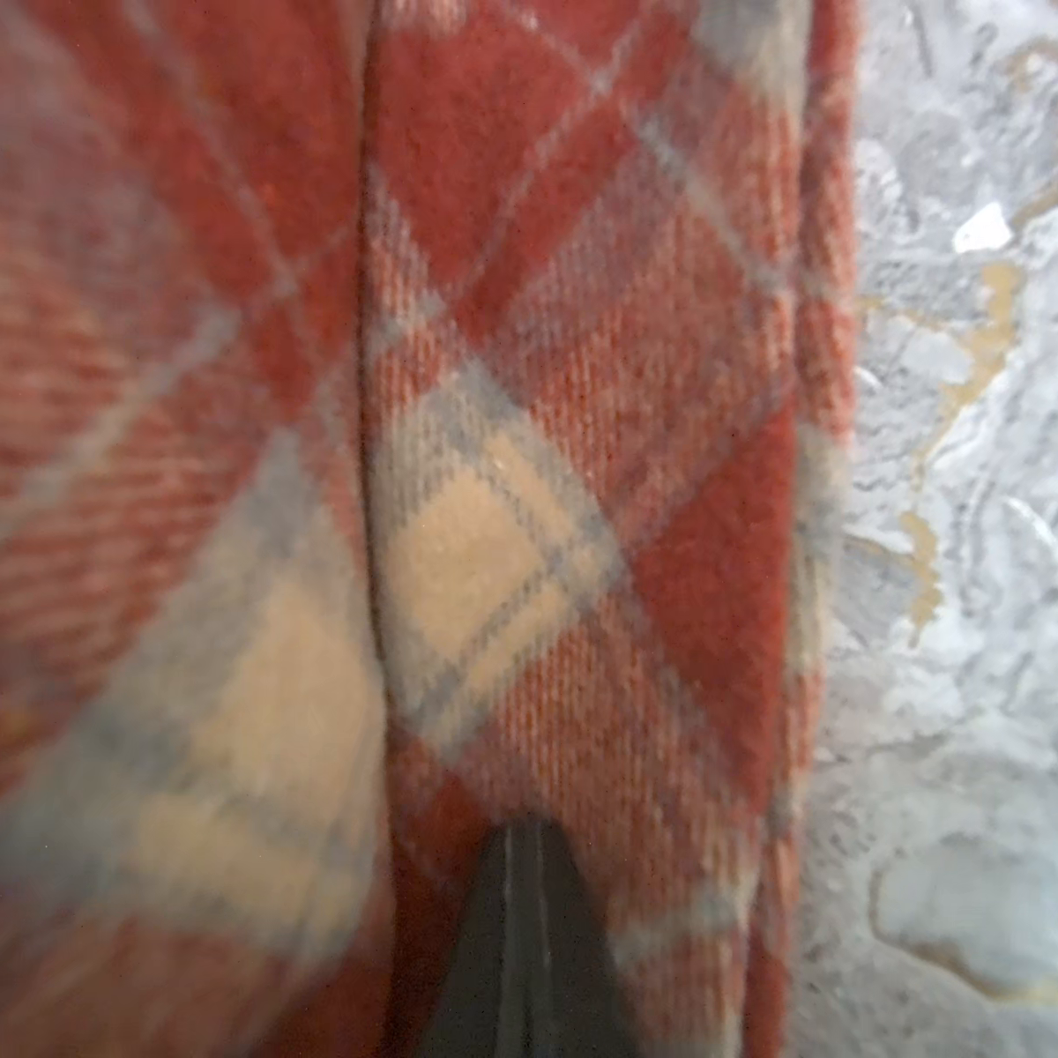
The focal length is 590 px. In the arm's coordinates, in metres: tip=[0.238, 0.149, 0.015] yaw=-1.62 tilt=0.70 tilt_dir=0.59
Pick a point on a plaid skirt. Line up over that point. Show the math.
Plaid skirt: at (541, 459)
Where the gripper would land: (538, 860)
Error right in the image ≈ 0.006 m
Error up in the image ≈ 0.058 m
Image right, in the arm's axes = (cos(yaw), sin(yaw)) = (cos(-1.62), sin(-1.62)) = (-0.049, -0.999)
Image up, in the arm's axes = (-sin(yaw), cos(yaw)) = (0.999, -0.049)
Move = error right × image right + error up × image up = 0.006 × (-0.049, -0.999) + 0.058 × (0.999, -0.049) = (0.058, -0.009) m
New position = tip + move = (0.238, 0.149) + (0.058, -0.009) = (0.296, 0.140) m
Length of the move = √(0.058² + (-0.009)²) = 0.059 m
Lined up before the move (within 0.02 m)? 0.059 ≥ 0.02, so no
